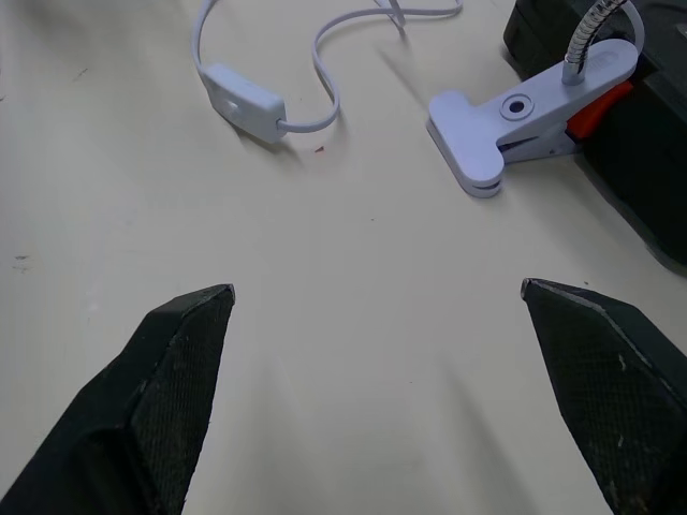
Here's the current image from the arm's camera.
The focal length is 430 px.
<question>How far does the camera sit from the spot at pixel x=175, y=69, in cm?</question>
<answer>27.1</answer>
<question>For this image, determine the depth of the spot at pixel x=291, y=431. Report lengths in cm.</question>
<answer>16.3</answer>
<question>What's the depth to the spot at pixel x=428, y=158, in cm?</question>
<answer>26.3</answer>
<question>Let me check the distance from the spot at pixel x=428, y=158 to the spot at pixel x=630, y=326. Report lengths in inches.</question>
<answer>8.1</answer>
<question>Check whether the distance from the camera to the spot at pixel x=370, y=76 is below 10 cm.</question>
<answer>no</answer>
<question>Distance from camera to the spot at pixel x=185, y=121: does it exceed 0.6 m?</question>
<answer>no</answer>
